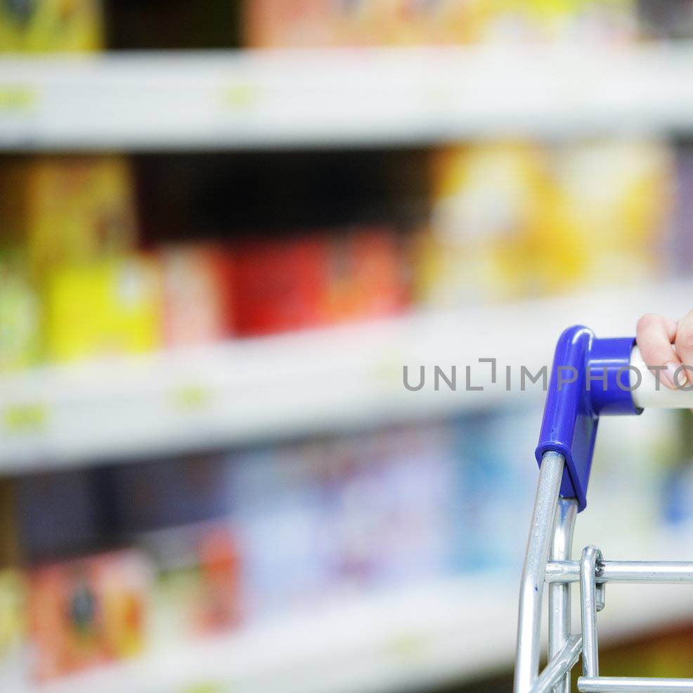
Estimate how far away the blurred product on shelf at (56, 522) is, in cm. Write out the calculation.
Edges: (56, 471), (56, 559)
Real span ≈ 6.7 cm
Span in the image = 559 - 471 = 88 px
Focal length ≈ 2780 px
Depth = focal length × real span / span in the image = 2780 × 6.7 / 88 = 211.7 cm
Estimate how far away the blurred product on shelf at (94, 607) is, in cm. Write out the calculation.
Edges: (89, 556), (89, 669)
Real span ≈ 8.1 cm
Span in the image = 669 - 556 = 113 px
Depth = focal length × real span / span in the image = 2780 × 8.1 / 113 = 199.3 cm
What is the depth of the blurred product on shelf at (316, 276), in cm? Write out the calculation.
Edges: (227, 292), (407, 271)
Real span ≈ 14.3 cm
Span in the image = √((407 - 227)² + (292 - 271)²) = 181 px
Depth = focal length × real span / span in the image = 2780 × 14.3 / 181 = 219.6 cm
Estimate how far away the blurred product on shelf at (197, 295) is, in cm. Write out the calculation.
Edges: (188, 243), (197, 346)
Real span ≈ 7.8 cm
Span in the image = √((197 - 188)² + (346 - 243)²) = 103 px
Depth = focal length × real span / span in the image = 2780 × 7.8 / 103 = 210.5 cm
